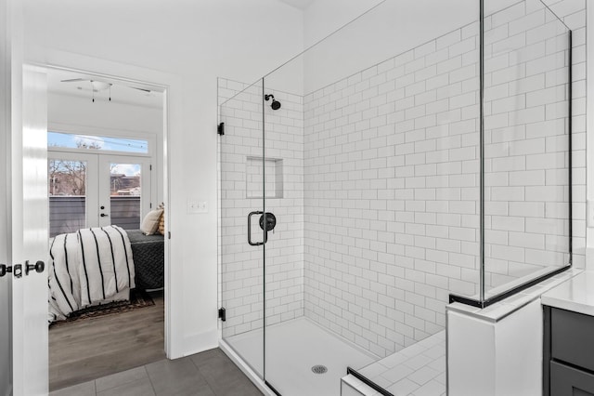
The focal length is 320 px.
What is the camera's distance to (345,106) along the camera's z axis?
74.9 inches

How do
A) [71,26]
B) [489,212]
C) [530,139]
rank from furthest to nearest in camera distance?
1. [71,26]
2. [530,139]
3. [489,212]

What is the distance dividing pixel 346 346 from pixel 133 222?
5438 mm

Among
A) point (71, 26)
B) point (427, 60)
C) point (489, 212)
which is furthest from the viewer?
point (71, 26)

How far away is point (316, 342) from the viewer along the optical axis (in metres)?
1.97

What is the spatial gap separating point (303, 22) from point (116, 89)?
3.39 m

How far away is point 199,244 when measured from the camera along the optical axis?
254 cm

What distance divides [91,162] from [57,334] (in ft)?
11.9

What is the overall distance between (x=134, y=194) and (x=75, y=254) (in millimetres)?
2949

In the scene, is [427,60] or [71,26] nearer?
[427,60]

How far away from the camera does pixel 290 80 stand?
232 centimetres

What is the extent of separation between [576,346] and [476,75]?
37.5 inches

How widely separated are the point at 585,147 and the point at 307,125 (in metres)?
1.44

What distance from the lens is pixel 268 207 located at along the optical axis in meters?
2.29

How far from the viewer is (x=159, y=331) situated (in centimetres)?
290

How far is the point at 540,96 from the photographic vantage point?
1362 mm

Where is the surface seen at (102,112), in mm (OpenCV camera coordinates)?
(-3363, -1469, 5562)

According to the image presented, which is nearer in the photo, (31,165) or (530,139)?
(530,139)

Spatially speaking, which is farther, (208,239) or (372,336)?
(208,239)

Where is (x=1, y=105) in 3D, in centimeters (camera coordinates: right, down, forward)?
(-159, -50, 174)

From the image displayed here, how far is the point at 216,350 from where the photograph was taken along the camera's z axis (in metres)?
2.53

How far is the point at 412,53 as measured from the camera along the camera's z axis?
5.33ft

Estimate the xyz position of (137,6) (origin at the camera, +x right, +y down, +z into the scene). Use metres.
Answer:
(-1.12, -1.34, 2.25)
